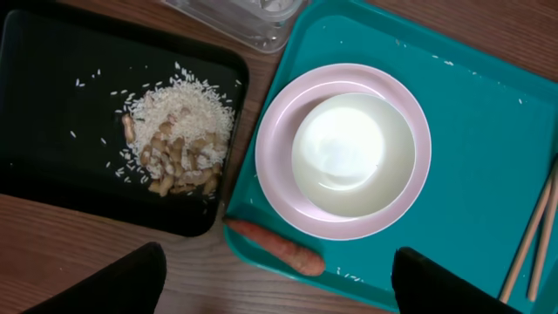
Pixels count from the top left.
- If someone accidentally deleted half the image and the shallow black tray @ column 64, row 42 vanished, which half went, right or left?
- Left
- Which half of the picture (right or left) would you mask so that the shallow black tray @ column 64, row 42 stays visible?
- Right
